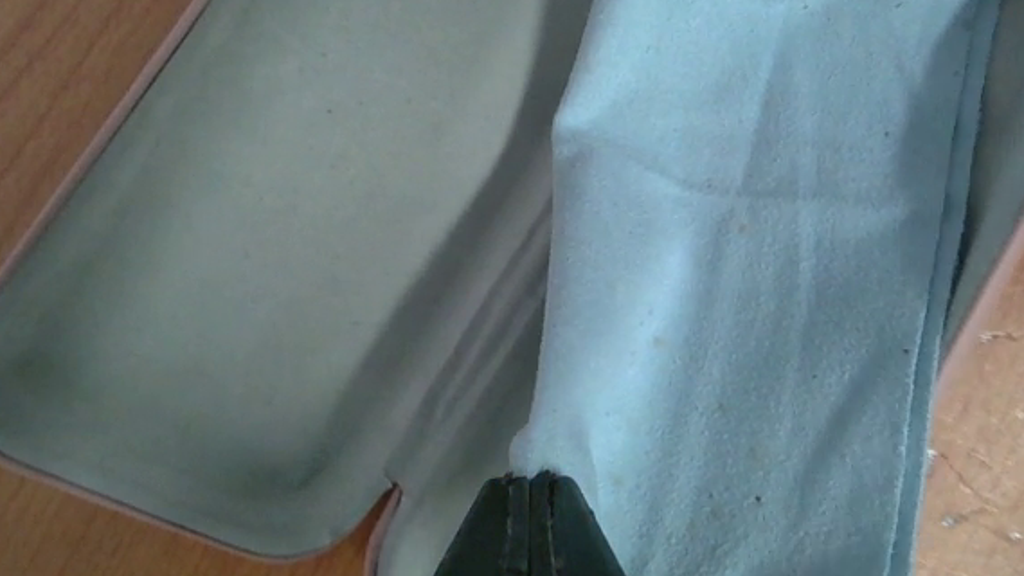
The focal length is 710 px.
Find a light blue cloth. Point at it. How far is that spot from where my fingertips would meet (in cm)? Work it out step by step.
Where the fingertips would meet: pixel (527, 522), depth ≈ 9.5 cm
Light blue cloth: pixel (769, 114), depth ≈ 12.3 cm
Ahead = object depth - fingertip depth = 12.3 - 9.5 = 2.8 cm
Right of the fingertips ≈ 4.3 cm
Down from the fingertips ≈ -6.1 cm
Distance = sqrt(ahead^2 + right^2 + down^2) = sqrt(2.8^2 + 4.3^2 + (-6.1)^2) = 8.0 cm
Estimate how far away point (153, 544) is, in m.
0.139
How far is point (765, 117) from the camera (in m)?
0.123
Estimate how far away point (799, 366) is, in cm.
11.5
